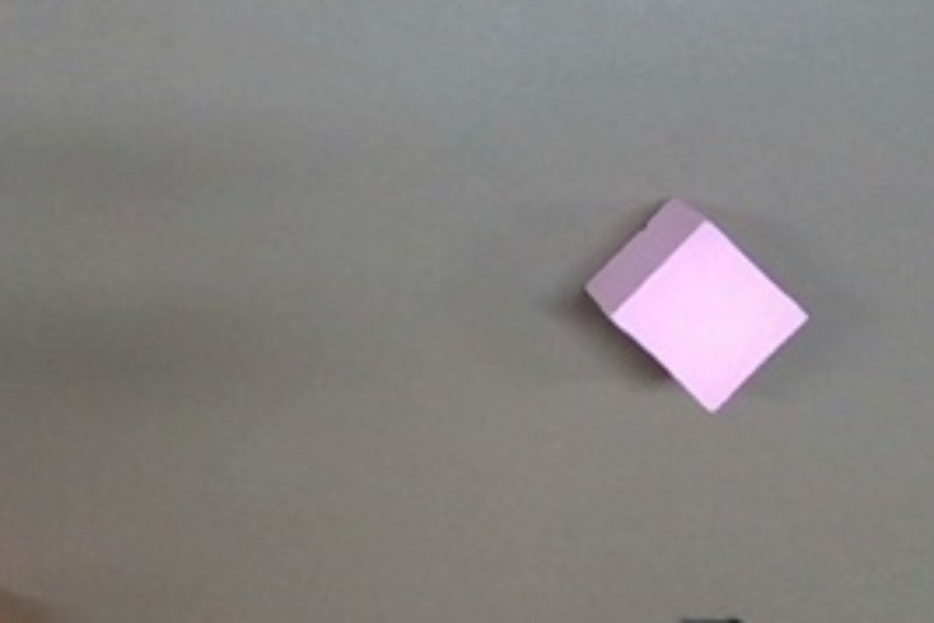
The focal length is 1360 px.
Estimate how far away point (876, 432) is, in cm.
64.0
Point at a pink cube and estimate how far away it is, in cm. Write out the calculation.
Pixel: (701, 309)
Endpoints: (632, 242), (761, 365)
Span in the image = √((761 − 632)² + (365 − 242)²) = 178 px
Real span ≈ 7.6 cm
Distance from the camera = focal length × real span / span in the image = 1360 × 7.6 / 178 = 58.1 cm
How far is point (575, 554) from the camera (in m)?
0.645
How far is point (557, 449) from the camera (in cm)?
63.9
